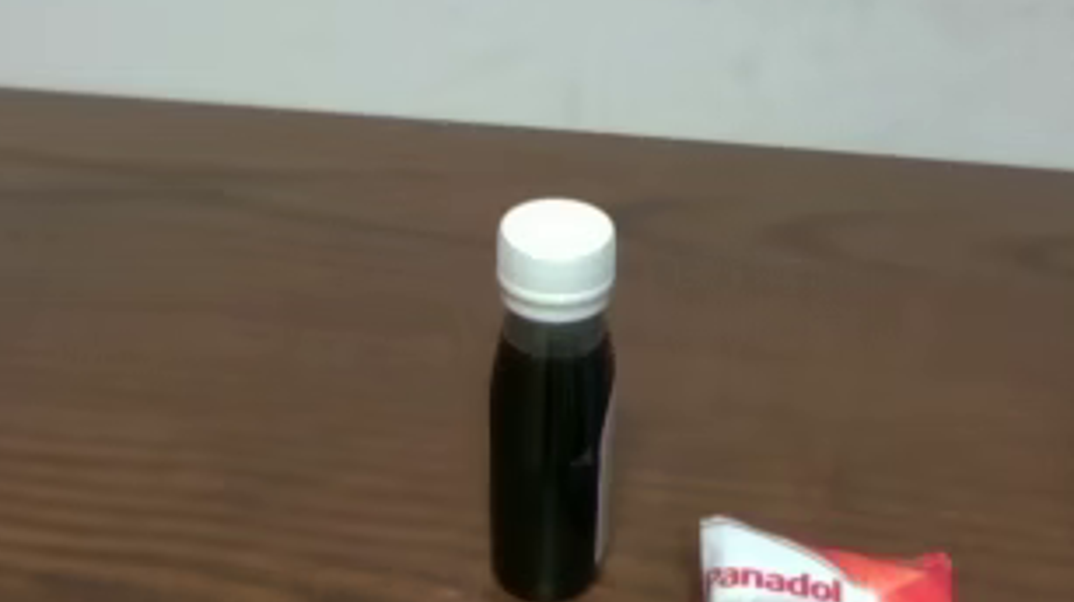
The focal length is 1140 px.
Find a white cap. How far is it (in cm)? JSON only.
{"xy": [557, 232], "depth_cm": 28.1}
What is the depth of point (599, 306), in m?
0.29
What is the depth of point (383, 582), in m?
0.33
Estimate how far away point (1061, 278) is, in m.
0.51
